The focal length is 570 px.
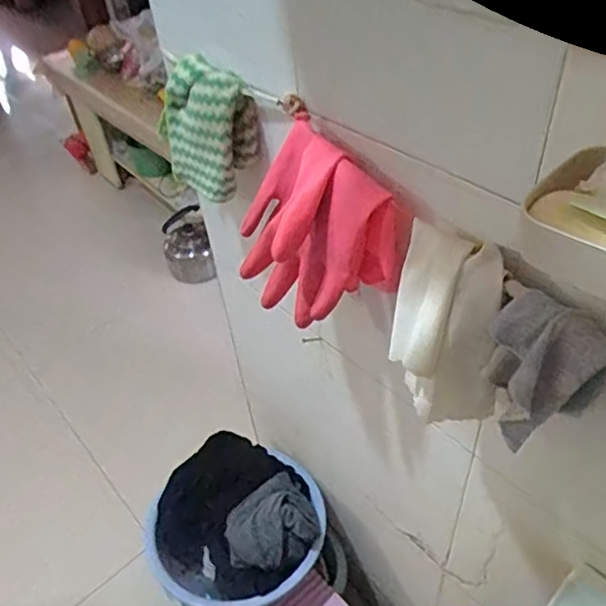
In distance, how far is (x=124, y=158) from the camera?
229.0 centimetres

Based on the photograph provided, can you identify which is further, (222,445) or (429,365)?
(222,445)

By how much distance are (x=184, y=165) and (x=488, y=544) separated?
0.59m

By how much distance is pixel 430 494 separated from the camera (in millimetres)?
763

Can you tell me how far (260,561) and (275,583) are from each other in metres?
0.05

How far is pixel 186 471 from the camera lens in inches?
42.34

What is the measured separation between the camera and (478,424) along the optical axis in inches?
23.83

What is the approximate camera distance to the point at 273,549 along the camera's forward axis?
948mm

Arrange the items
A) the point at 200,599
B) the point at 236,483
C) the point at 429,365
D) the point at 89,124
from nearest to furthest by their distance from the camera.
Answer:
the point at 429,365
the point at 200,599
the point at 236,483
the point at 89,124

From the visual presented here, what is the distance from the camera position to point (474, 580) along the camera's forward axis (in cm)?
78.8

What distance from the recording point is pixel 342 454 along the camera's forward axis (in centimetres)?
95.3

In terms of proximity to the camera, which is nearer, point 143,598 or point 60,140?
point 143,598

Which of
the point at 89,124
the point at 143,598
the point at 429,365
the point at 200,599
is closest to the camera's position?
the point at 429,365

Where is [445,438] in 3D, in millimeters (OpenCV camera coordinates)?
(165, 156, 663)

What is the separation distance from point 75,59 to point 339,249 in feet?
5.68

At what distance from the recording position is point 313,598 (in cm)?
103.8

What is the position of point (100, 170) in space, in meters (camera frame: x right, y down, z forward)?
(-0.812, -0.532, 2.302)

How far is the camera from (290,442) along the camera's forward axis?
1086 millimetres

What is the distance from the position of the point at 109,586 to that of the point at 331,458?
695mm

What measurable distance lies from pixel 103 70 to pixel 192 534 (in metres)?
1.65

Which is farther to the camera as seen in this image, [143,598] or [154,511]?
[143,598]

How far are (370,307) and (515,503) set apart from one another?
0.27m

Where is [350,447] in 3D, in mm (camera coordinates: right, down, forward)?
(75, 230, 911)
